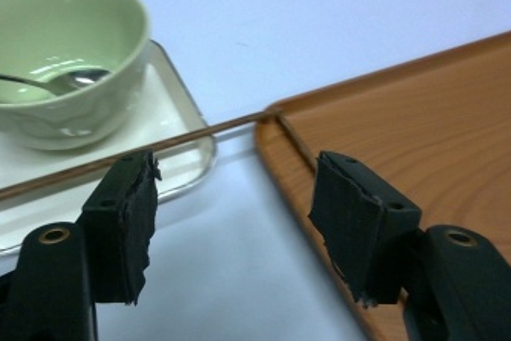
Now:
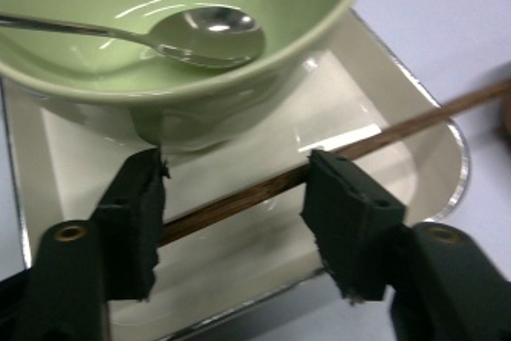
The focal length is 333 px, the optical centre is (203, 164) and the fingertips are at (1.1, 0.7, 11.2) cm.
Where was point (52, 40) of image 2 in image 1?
out of view
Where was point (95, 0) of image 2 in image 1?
[17, 62]
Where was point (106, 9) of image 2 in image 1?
[24, 68]
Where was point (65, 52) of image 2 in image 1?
out of view
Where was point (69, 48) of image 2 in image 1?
out of view
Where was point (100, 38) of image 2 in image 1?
[17, 84]
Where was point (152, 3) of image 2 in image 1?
[53, 66]
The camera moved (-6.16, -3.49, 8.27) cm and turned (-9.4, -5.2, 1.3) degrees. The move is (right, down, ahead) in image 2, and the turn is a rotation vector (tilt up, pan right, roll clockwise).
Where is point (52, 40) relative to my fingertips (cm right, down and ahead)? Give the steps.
Same point in image 1: out of view, so can't triangulate
Depth by eye ≈ 12.7 cm
Right of the camera = (x - centre x) × depth / focal length = (52 - 203) × 12.7 / 333 = -5.8 cm
Down from the camera = (y - centre y) × depth / focal length = (40 - 164) × 12.7 / 333 = -4.7 cm
Offset = (right, down, depth) - fingertips = (-5.8, -4.7, 12.7) - (1.1, 0.7, 11.2) = (-6.9, -5.4, 1.5) cm
Between the fingers? no
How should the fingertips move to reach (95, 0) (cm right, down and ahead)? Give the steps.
Same point in image 1: (17, 62)
Lens distortion: small
Corrected for the turn = (17, 62) rotated by (9.4, 5.2, -1.3) degrees = (42, 9)
Parallax in x = 42 - 95 = -53 px
Pixels from centre = 42 - 203 = -161 px
Depth = (focal length × move right - pixels from centre × move ahead) / parallax = (333 × (-6.16) - (-161) × 8.27) / (-53) = (-2051.28 - (-1331.47)) / (-53) = -719.81 / (-53) = 13.6 cm
Right of the camera = (x - centre x) × depth / focal length = (95 - 203) × 13.6 / 333 = -4.4 cm
Down from the camera = (y - centre y) × depth / focal length = (0 - 164) × 13.6 / 333 = -6.7 cm
Offset = (right, down, depth) - fingertips = (-4.4, -6.7, 13.6) - (1.1, 0.7, 11.2) = (-5.5, -7.4, 2.4) cm
Between the fingers? no
